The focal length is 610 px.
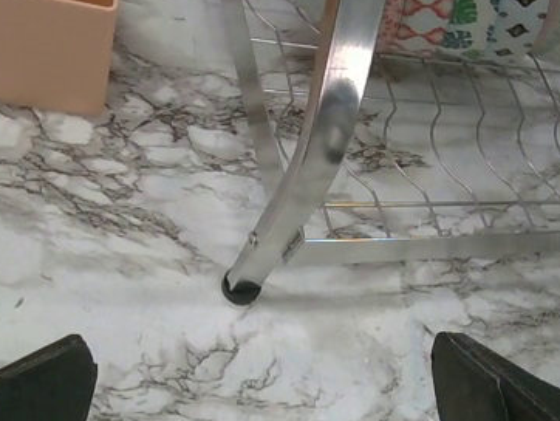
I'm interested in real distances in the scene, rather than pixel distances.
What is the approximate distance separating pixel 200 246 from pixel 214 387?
8.7 centimetres

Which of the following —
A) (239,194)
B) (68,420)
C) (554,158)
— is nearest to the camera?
(68,420)

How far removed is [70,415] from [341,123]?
153mm

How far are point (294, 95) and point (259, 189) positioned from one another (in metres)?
0.092

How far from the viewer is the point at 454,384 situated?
0.129 metres

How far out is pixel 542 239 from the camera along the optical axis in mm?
440

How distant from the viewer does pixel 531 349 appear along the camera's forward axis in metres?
0.411

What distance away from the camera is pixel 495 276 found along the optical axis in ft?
1.426

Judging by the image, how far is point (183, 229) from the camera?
371mm

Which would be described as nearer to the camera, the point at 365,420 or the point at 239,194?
the point at 365,420

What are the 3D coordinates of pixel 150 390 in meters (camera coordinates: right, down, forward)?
(-0.069, 0.096, 0.316)

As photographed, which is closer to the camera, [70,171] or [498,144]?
[70,171]

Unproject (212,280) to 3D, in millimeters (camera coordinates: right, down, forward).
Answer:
(-40, 42, 361)

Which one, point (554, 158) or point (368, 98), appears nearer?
point (368, 98)

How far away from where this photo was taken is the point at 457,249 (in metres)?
0.419

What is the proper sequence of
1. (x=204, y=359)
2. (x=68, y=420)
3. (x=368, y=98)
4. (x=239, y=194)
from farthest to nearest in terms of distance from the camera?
(x=368, y=98) > (x=239, y=194) > (x=204, y=359) > (x=68, y=420)

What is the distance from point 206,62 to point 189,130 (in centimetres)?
6.3

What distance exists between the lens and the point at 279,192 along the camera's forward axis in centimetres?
27.7

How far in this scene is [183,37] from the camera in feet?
1.473

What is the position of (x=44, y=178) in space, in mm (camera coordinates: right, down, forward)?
(-138, -18, 359)

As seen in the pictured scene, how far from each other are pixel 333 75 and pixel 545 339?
291mm

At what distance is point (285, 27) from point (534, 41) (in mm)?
185

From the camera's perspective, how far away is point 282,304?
1.205 ft
